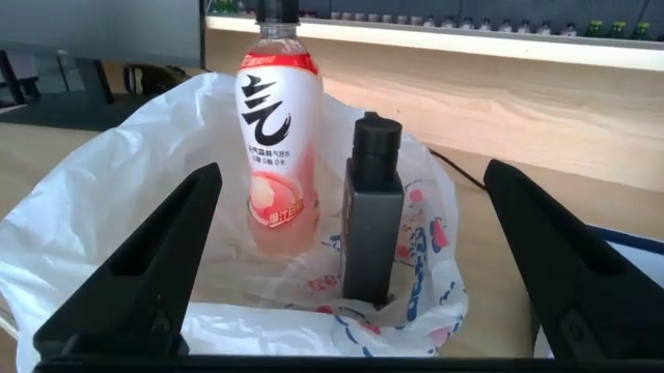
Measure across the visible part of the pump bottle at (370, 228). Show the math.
Actual size ≈ 14.3 cm
Opposite edges: (365, 301), (379, 116)
Size in pixels = sqrt((379 - 365)^2 + (301 - 116)^2) = 186 px
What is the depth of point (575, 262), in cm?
8.0
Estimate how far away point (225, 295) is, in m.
0.25
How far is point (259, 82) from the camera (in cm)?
23.9
